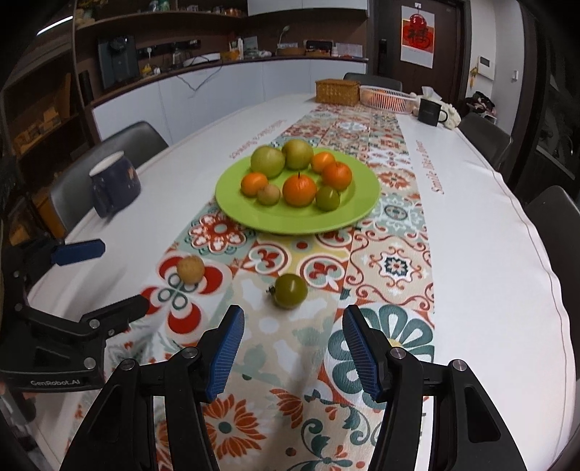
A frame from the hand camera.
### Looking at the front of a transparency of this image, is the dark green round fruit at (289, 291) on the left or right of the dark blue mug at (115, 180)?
right

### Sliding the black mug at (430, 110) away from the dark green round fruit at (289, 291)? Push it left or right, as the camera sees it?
right

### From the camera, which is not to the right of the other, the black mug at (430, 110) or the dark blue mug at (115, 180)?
the dark blue mug

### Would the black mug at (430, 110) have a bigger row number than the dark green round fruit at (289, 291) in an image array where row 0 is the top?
no

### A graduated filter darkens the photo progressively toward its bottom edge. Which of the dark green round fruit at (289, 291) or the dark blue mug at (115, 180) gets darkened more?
the dark green round fruit

